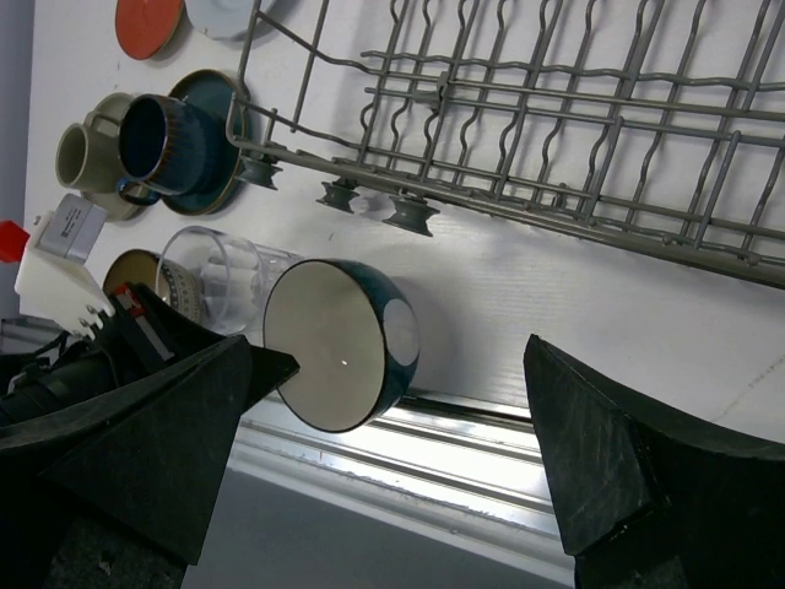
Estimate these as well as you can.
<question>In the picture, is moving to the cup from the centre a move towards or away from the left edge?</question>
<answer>Towards</answer>
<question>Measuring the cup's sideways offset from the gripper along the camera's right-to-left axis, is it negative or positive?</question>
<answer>Positive</answer>
